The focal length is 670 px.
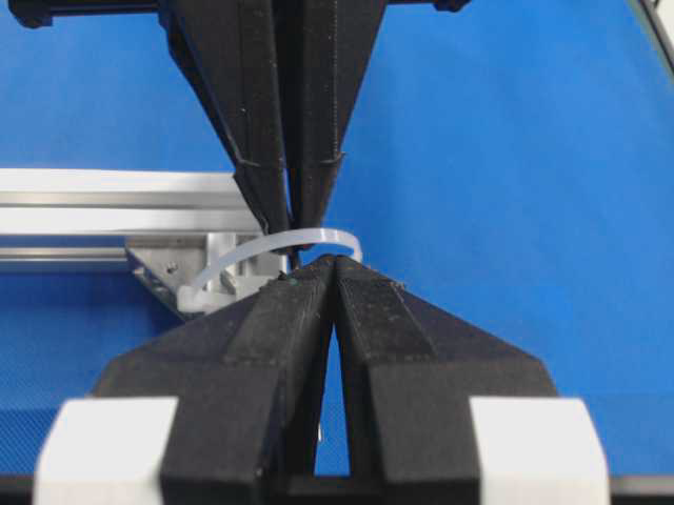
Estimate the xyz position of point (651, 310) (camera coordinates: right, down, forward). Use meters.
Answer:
(0.142, 0.027, 0.290)

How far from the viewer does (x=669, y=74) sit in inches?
15.10

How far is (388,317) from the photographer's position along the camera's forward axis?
3.89 inches

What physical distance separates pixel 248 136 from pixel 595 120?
240 millimetres

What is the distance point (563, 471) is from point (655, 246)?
0.283 meters

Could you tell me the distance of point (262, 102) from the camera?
6.94 inches

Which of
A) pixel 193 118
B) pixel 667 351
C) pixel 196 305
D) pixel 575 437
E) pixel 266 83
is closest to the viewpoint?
pixel 575 437

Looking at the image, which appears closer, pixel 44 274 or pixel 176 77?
pixel 44 274

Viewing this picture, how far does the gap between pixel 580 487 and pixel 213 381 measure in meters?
0.038

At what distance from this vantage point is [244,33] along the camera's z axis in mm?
164

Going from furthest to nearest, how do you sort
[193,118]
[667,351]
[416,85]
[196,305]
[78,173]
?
[416,85] > [193,118] > [667,351] > [78,173] > [196,305]

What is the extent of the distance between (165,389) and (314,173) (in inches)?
5.21

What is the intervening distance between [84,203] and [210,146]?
75 millimetres

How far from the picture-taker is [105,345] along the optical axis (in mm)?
248

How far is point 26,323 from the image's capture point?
0.815 feet

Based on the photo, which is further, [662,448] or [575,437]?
[662,448]

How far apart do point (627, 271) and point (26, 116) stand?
27.9 centimetres

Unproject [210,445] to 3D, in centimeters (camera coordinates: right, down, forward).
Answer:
(-1.1, 1.9, 6.4)

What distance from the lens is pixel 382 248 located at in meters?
0.289

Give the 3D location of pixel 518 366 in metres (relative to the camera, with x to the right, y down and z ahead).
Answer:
(0.021, 0.013, 0.074)

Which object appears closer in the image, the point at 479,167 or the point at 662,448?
the point at 662,448

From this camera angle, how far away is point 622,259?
0.998 feet

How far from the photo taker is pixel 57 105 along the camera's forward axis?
307 mm
